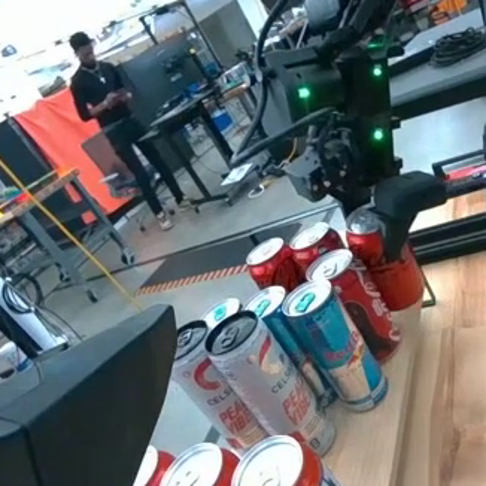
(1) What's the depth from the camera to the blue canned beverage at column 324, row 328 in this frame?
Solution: 17.3 inches
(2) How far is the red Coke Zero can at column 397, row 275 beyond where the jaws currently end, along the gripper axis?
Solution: 15.7 inches
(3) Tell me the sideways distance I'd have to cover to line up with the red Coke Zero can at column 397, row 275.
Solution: Right by 3.8 inches
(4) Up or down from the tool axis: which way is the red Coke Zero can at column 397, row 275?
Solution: Down
